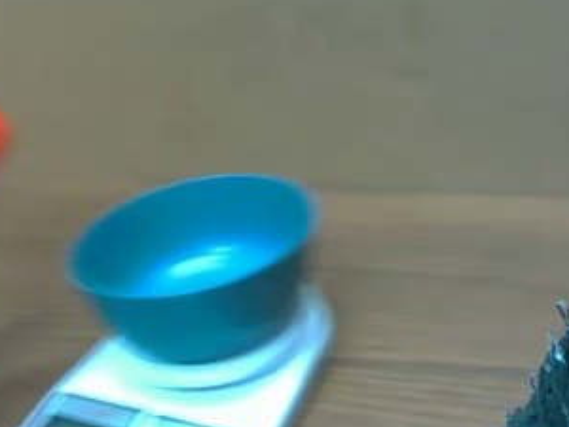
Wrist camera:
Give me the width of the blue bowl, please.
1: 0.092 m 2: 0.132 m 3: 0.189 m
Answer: 2
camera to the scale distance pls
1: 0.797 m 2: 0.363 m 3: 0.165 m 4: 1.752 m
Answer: 2
